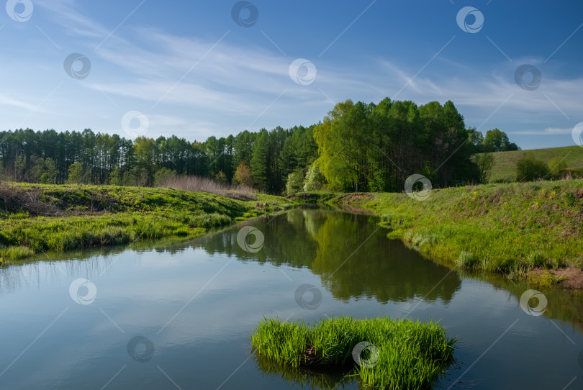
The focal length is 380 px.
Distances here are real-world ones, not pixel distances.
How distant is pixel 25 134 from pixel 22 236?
7561cm

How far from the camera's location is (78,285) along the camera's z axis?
36.6 ft

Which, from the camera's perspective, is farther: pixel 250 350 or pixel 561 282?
pixel 561 282

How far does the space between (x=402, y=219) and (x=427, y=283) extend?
15.7 metres

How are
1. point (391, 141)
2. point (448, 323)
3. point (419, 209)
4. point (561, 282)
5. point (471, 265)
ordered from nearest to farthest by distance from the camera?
1. point (448, 323)
2. point (561, 282)
3. point (471, 265)
4. point (419, 209)
5. point (391, 141)

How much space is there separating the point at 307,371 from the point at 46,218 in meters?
18.0

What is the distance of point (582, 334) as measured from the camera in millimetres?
7652

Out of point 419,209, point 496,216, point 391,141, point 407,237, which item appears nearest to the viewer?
point 496,216

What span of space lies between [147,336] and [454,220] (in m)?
16.4

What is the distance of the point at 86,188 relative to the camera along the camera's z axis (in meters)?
25.5

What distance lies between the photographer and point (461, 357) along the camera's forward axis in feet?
21.9

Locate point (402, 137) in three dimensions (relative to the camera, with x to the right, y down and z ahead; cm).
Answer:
(1599, -833, 5466)

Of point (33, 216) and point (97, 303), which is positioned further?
point (33, 216)

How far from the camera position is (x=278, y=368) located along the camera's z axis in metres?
6.34

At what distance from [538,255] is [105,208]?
22493 mm

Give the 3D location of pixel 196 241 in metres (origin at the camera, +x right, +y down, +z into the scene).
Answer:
(-4.96, 2.43, 19.92)

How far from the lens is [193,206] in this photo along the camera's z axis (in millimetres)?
29516

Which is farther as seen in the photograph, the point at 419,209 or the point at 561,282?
the point at 419,209

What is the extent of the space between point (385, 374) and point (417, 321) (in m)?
2.02

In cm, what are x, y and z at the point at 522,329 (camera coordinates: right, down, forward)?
(482, 282, 794)

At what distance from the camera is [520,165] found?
55.8 m

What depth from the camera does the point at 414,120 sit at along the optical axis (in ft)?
184

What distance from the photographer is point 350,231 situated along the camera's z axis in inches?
977
